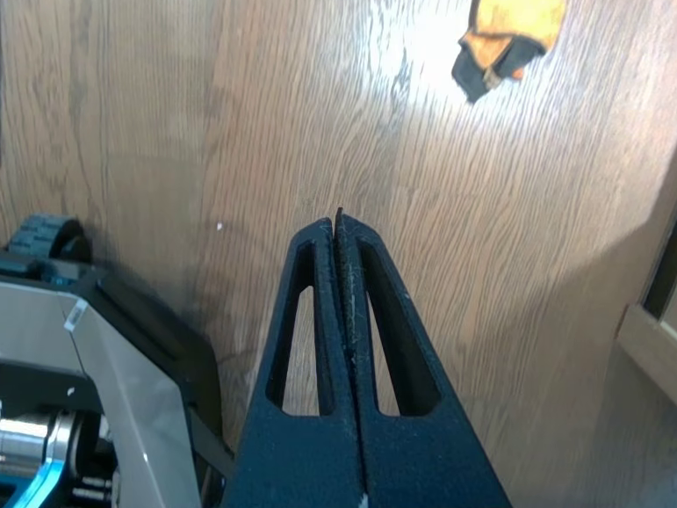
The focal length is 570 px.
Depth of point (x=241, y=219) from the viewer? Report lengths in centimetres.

76.9 cm

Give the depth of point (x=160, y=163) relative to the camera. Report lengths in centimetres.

74.0 cm

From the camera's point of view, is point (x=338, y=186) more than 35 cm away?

yes

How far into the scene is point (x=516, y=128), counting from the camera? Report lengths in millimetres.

742 mm

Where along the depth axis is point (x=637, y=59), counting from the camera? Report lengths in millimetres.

718 mm

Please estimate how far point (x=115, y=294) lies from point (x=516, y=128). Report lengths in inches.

20.9 in

